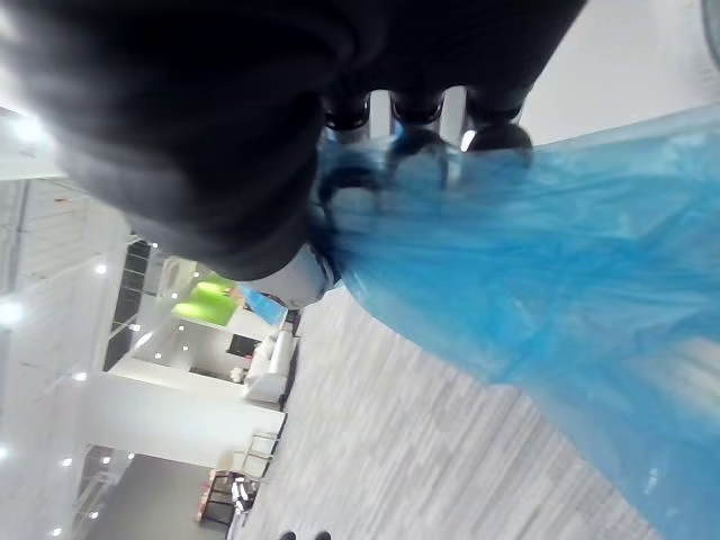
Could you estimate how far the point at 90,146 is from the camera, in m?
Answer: Roughly 0.047 m.
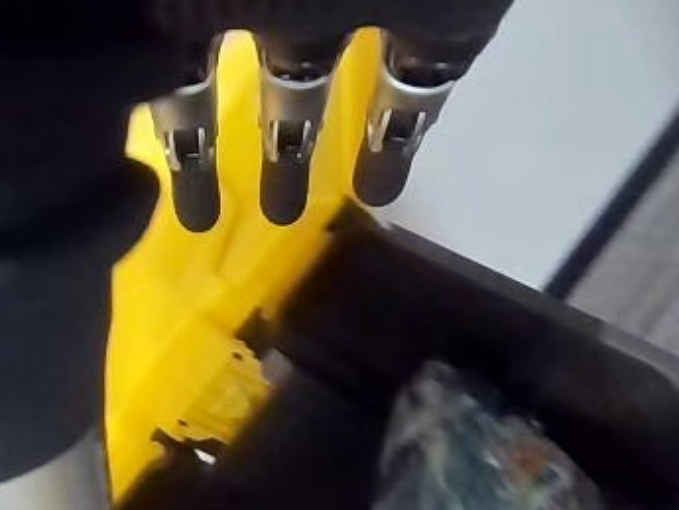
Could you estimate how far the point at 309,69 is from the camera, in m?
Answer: Roughly 0.139 m.
